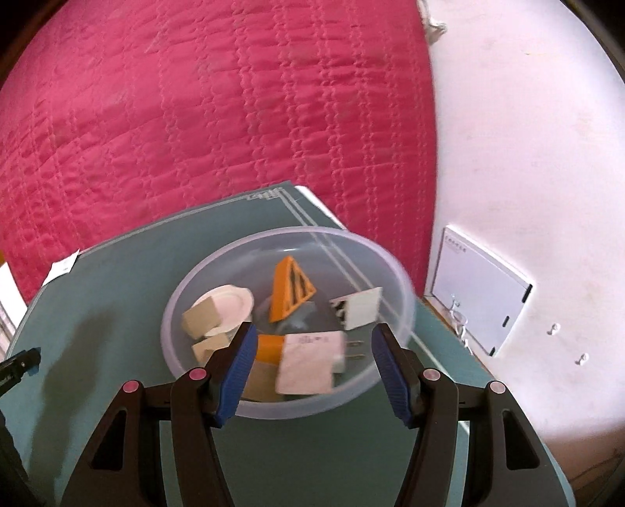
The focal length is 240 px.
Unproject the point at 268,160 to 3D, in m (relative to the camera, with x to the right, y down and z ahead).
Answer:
(-0.110, -0.257, 0.554)

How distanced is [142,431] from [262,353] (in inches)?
4.66

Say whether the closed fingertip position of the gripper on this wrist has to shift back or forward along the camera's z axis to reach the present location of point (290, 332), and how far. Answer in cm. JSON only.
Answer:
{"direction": "forward", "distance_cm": 7.6}

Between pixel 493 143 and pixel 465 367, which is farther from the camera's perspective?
pixel 493 143

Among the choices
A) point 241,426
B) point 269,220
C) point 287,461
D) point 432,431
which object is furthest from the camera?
point 269,220

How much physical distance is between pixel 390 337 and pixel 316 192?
22.62 inches

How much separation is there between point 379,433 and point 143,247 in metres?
0.487

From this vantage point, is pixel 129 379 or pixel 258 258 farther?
pixel 258 258

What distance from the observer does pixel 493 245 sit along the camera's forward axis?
1.938 ft

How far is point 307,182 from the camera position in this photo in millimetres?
606

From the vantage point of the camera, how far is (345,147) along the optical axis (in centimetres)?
58.8

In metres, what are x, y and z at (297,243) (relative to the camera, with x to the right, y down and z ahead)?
(-0.019, -0.025, 0.293)

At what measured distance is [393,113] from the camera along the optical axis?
56.8 cm

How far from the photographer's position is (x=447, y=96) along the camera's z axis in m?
0.538

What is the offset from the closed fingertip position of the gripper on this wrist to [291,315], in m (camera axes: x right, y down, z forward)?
(-0.020, 0.010, 0.084)

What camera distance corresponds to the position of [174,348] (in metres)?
0.159

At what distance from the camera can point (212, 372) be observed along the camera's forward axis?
0.075 metres

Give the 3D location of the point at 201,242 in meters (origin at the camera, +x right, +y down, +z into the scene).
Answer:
(-0.186, -0.036, 0.374)

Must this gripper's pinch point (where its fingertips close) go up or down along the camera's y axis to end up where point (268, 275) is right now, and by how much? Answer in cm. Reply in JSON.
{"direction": "up", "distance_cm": 2.4}

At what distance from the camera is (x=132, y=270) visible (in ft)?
1.084

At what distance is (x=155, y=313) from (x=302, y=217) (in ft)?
0.907

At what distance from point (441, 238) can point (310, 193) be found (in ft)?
1.939

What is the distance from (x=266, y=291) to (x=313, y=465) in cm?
17.8

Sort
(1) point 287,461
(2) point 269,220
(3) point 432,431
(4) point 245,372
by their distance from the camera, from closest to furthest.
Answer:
(3) point 432,431, (4) point 245,372, (1) point 287,461, (2) point 269,220

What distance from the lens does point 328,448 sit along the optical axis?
0.122 meters

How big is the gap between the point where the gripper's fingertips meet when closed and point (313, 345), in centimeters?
2.0

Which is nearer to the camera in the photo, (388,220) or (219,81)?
(219,81)
